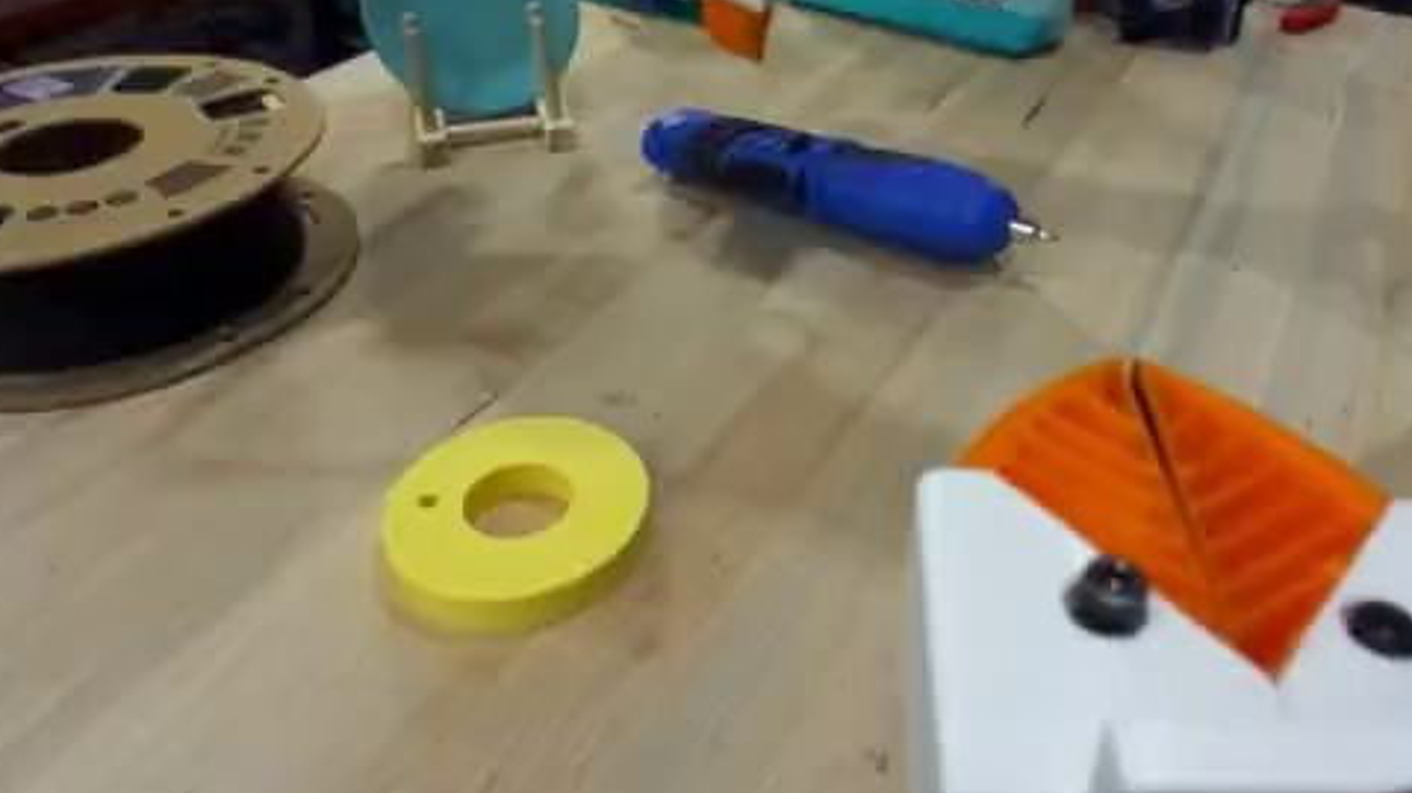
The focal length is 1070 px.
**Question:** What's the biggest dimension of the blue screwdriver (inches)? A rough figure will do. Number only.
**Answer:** 9

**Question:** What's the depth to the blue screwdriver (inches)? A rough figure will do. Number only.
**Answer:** 20

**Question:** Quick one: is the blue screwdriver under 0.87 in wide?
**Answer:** No

